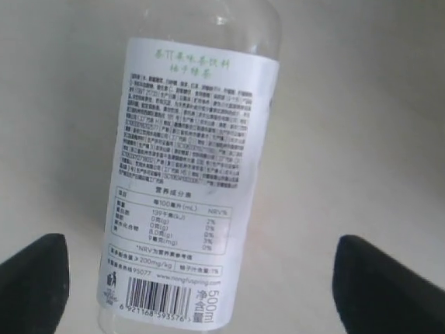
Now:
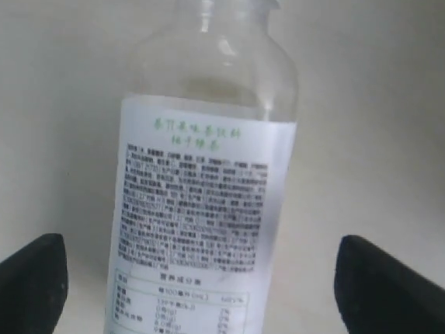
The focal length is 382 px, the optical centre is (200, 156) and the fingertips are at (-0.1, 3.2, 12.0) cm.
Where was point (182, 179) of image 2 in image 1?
[178, 103]
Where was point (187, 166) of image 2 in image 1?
[183, 91]
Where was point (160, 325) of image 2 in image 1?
[154, 233]
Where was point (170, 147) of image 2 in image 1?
[168, 75]
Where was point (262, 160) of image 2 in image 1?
[247, 88]
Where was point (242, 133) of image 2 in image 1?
[231, 63]
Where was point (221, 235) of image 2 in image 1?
[210, 153]
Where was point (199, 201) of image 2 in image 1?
[192, 122]
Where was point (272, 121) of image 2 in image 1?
[258, 55]
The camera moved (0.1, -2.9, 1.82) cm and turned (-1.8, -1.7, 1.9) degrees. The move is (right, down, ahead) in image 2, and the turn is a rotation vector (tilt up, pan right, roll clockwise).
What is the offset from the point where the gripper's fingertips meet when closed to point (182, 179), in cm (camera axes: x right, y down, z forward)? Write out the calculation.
Same point in image 1: (178, 103)
Lens distortion: small
Corrected for the turn = (178, 103) rotated by (1.8, 1.7, -1.9) degrees = (187, 91)
Shift in y = 91 - 179 = -88 px
Pixels from centre = 91 - 156 = -65 px
Depth = (focal length * move down - pixels from centre * move ahead) / shift = (382 * (-2.9) - (-65) * 1.82) / (-88) = (-1107.8 - (-118.3)) / (-88) = -989.5 / (-88) = 11.2 cm
Right of the camera = (x - centre x) * depth / focal length = (182 - 200) * 11.2 / 382 = -0.5 cm
Down from the camera = (y - centre y) * depth / focal length = (179 - 156) * 11.2 / 382 = 0.7 cm
Offset = (right, down, depth) - fingertips = (-0.5, 0.7, 11.2) - (-0.1, 3.2, 12.0) = (-0.4, -2.5, -0.8) cm
If I closed now, would that point be between the fingertips? no
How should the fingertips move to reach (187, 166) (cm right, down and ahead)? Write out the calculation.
Same point in image 1: (183, 91)
Lens distortion: small
Corrected for the turn = (183, 91) rotated by (1.8, 1.7, -1.9) degrees = (192, 79)
Shift in y = 79 - 166 = -87 px
Pixels from centre = 79 - 156 = -77 px
Depth = (focal length * move down - pixels from centre * move ahead) / shift = (382 * (-2.9) - (-77) * 1.82) / (-87) = (-1107.8 - (-140.14)) / (-87) = -967.66 / (-87) = 11.1 cm
Right of the camera = (x - centre x) * depth / focal length = (187 - 200) * 11.1 / 382 = -0.4 cm
Down from the camera = (y - centre y) * depth / focal length = (166 - 156) * 11.1 / 382 = 0.3 cm
Offset = (right, down, depth) - fingertips = (-0.4, 0.3, 11.1) - (-0.1, 3.2, 12.0) = (-0.3, -2.9, -0.9) cm
If I closed now, would that point be between the fingertips? no
